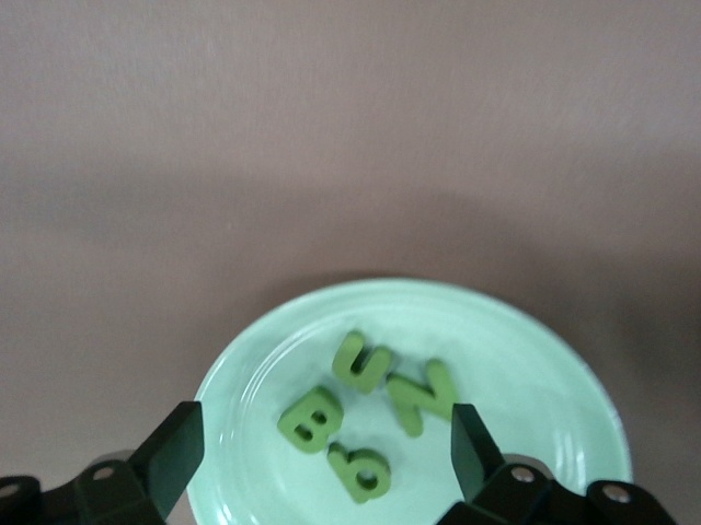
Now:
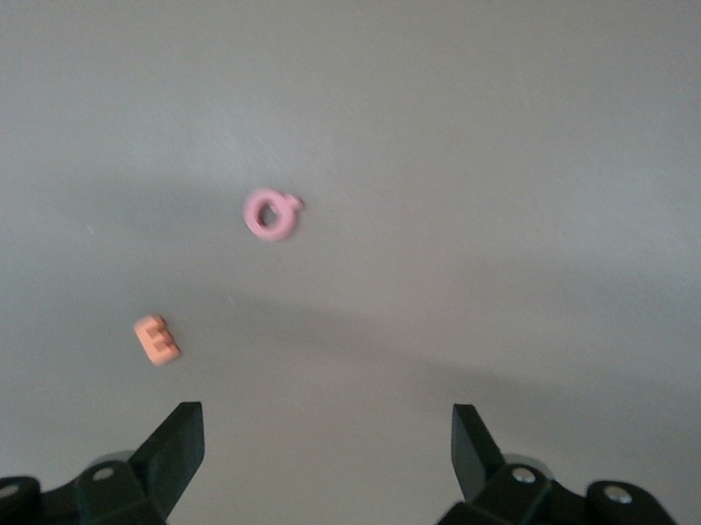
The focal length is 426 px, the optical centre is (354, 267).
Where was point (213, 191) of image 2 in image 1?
out of view
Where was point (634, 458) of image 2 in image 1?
[537, 21]
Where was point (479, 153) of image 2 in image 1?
out of view
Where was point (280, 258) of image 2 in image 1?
out of view
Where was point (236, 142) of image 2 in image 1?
out of view
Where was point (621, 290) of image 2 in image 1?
out of view
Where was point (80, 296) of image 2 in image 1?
out of view
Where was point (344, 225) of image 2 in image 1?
out of view
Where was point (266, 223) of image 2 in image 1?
out of view
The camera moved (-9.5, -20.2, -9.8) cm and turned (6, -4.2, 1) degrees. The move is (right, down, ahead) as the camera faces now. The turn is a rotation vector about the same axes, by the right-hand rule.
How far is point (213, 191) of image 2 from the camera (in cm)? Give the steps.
In image 1: out of view, so can't triangulate
Depth by eye ≈ 30.0 cm
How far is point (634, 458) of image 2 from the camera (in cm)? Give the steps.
In image 1: (537, 21)
Lens distortion: small
With the camera's turn undone = (537, 21) rotated by (-6, 4.2, -1) degrees = (560, 67)
Disparity in y = 67 - 458 = -391 px
Pixels from centre = 67 - 267 = -200 px
Depth = (focal length * move down - pixels from centre * move ahead) / disparity = (426 * (-20.2) - (-200) * (-9.8)) / (-391) = (-8605.2 - 1960) / (-391) = -10565.2 / (-391) = 27.0 cm
